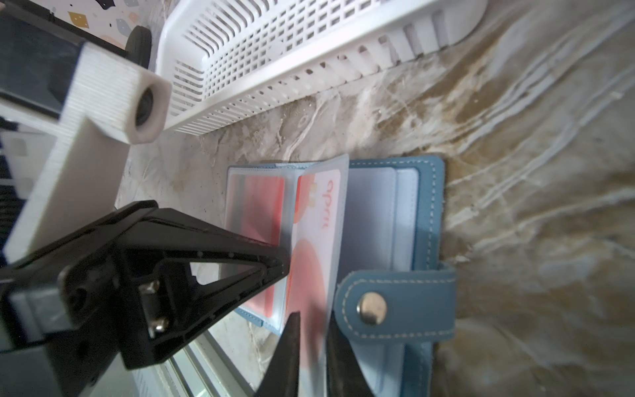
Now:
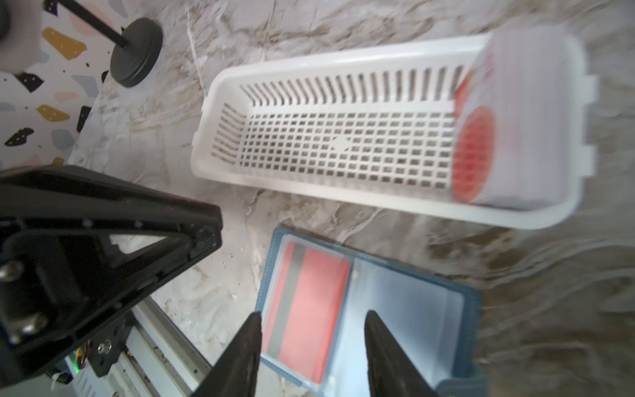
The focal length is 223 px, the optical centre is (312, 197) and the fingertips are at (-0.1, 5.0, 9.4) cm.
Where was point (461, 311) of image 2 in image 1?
[415, 193]
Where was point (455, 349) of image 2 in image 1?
[411, 247]
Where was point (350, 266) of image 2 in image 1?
[285, 181]
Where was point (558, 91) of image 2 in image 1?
out of view
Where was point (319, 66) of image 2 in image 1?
out of view
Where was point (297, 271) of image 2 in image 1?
[240, 204]
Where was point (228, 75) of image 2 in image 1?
[169, 26]
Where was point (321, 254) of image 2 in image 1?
[259, 178]
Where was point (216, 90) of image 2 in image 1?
[163, 48]
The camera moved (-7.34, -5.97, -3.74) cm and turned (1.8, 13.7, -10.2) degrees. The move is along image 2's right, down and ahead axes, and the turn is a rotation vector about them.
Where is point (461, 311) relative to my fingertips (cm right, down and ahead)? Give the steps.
Match in image 1: (415, 193)
Lens distortion: small
Without the rotation = (415, 193) rotated by (-1.8, -13.7, 10.2) degrees = (355, 212)
Shift in x = 355 - 461 = -106 px
Pixels from centre = 355 - 312 = 43 px
Depth = (focal length × move right - pixels from centre × move ahead) / shift = (223 × (-7.34) - 43 × (-3.74)) / (-106) = (-1636.82 - (-160.82)) / (-106) = -1476 / (-106) = 13.9 cm
Right of the camera ≈ 9.3 cm
Down from the camera ≈ 6.7 cm
Offset = (right, down, depth) - fingertips = (9.3, 6.7, 13.9) - (-0.1, 5.0, 9.4) = (9.4, 1.7, 4.5) cm
Would the fingertips close on that exact spot? no
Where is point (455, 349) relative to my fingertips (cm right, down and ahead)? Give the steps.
Match in image 1: (411, 247)
Lens distortion: small
Without the rotation = (411, 247) rotated by (-1.8, -13.7, 10.2) degrees = (343, 262)
Shift in x = 343 - 455 = -112 px
Pixels from centre = 343 - 312 = 31 px
Depth = (focal length × move right - pixels from centre × move ahead) / shift = (223 × (-7.34) - 31 × (-3.74)) / (-112) = (-1636.82 - (-115.94)) / (-112) = -1520.88 / (-112) = 13.6 cm
Right of the camera ≈ 8.7 cm
Down from the camera ≈ 8.7 cm
Offset = (right, down, depth) - fingertips = (8.7, 8.7, 13.6) - (-0.1, 5.0, 9.4) = (8.8, 3.7, 4.2) cm
Would the fingertips close on that exact spot? no
